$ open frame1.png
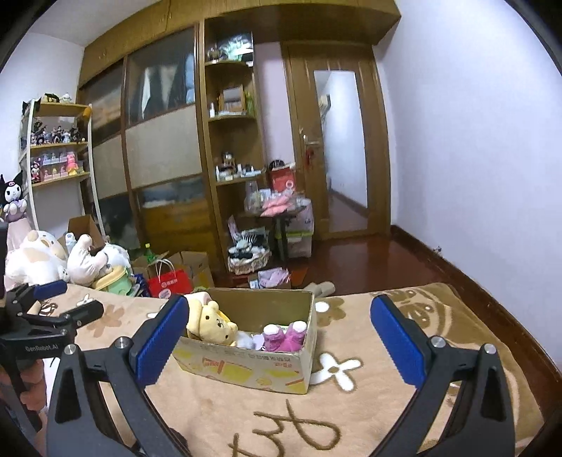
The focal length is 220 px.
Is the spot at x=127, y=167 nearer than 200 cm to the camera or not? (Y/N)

Y

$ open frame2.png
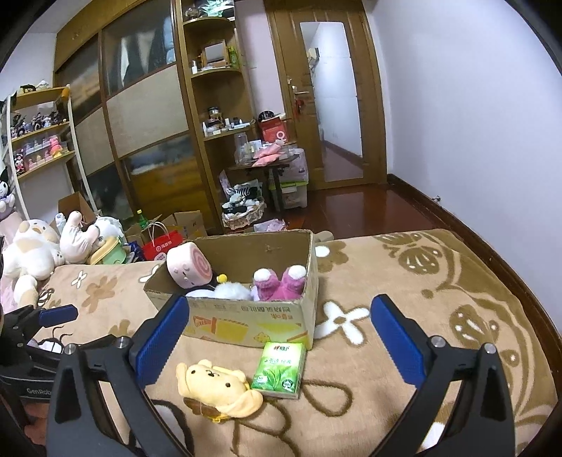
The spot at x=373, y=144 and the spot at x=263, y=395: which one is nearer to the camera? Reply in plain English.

The spot at x=263, y=395, by the look of it.

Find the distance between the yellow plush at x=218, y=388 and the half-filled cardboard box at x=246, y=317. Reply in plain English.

Roughly 9.8 cm in a straight line.

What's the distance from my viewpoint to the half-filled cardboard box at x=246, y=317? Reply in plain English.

Maybe 24.2 cm.

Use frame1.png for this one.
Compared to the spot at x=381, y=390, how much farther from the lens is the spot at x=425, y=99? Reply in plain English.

Estimated 84.5 cm.

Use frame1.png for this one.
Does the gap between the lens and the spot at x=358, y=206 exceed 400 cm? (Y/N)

N

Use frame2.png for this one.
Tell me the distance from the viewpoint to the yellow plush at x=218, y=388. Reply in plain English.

It's roughly 19.5 cm from the lens.

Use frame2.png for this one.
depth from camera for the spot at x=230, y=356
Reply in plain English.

It's 27.7 cm away.

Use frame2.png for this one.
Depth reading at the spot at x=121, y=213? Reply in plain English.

It's roughly 152.7 cm from the lens.

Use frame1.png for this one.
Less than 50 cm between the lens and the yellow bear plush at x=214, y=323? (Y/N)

Y

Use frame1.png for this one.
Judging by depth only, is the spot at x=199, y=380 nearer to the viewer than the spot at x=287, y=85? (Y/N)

Y

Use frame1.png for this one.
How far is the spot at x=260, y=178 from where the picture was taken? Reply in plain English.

The camera is 153.7 cm from the spot at x=260, y=178.

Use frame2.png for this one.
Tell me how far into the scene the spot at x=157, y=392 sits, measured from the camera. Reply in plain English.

Roughly 21.9 cm from the viewpoint.

